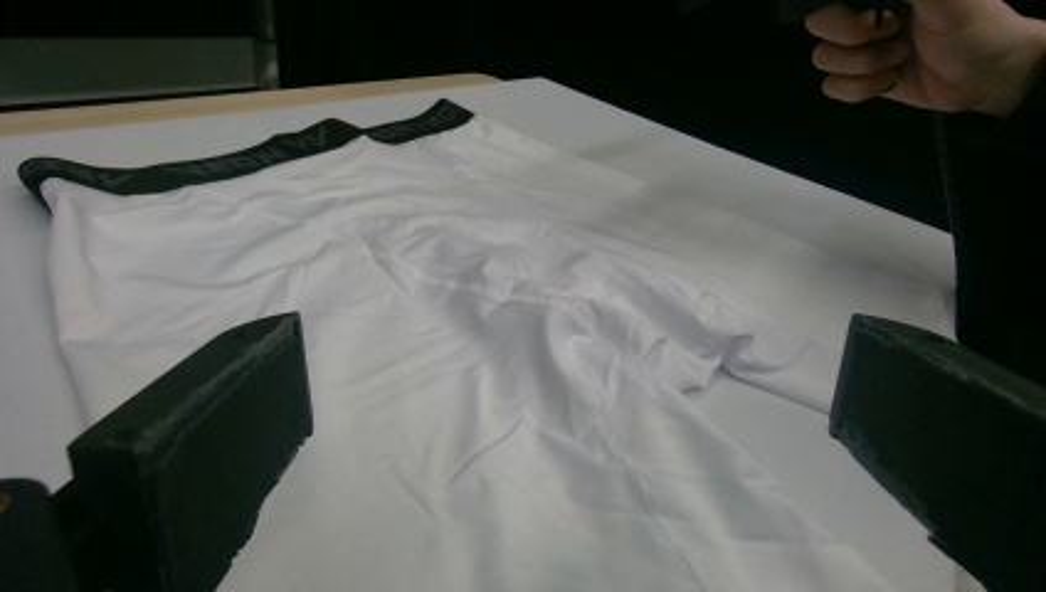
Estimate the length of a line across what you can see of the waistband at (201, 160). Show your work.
Actual span ≈ 30.4 cm
Edges: (25, 186), (467, 122)
Span in the image = sqrt((467 - 25)^2 + (186 - 122)^2) = 447 px
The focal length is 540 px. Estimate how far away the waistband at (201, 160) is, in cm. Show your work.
Distance from the camera = focal length * actual span / span in the image = 540 * 30.4 / 447 = 36.7 cm
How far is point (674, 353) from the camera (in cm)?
24.7
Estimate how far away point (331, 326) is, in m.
0.237
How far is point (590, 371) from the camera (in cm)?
22.1
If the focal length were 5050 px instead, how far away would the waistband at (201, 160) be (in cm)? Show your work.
Distance from the camera = focal length * actual span / span in the image = 5050 * 30.4 / 447 = 343.4 cm
